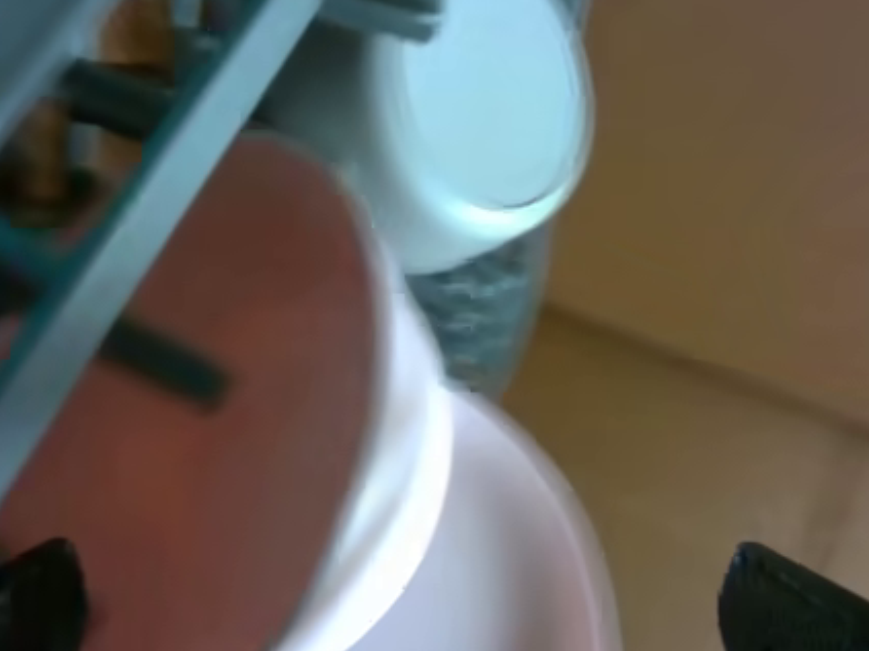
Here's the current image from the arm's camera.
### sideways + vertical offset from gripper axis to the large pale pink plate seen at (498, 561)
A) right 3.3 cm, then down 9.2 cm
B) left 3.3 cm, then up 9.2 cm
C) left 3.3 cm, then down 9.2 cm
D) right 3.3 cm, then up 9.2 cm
A) right 3.3 cm, then down 9.2 cm

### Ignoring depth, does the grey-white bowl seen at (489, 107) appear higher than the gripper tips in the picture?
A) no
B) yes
B) yes

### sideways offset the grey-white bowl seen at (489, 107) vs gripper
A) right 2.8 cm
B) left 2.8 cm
A) right 2.8 cm

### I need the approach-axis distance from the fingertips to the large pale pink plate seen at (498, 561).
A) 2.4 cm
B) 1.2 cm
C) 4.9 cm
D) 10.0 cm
D) 10.0 cm

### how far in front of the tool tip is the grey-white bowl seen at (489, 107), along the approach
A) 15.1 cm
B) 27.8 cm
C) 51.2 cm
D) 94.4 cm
A) 15.1 cm

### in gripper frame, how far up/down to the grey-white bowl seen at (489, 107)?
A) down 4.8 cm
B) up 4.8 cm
B) up 4.8 cm

